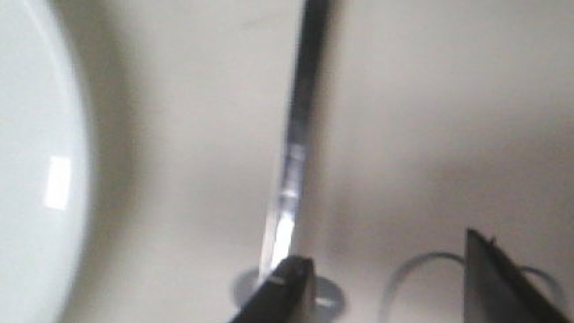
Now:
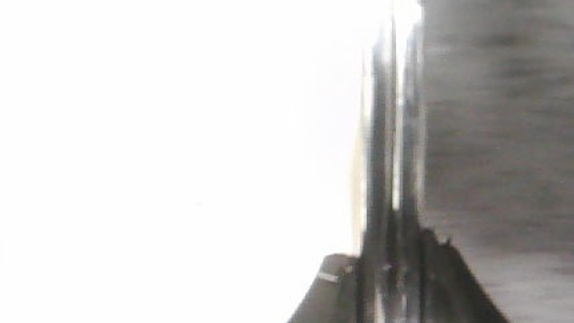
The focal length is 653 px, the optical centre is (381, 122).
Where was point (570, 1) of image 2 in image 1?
out of view
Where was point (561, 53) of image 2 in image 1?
out of view
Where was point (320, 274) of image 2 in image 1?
on the gripper
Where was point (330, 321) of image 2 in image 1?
on the gripper
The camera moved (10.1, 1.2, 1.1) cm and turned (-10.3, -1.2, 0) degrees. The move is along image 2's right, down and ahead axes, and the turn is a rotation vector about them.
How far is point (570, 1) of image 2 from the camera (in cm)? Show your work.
In image 1: out of view, so can't triangulate
Estimated depth ≈ 15.0 cm
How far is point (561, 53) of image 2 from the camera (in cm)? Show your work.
In image 1: out of view, so can't triangulate
Estimated depth ≈ 15.3 cm
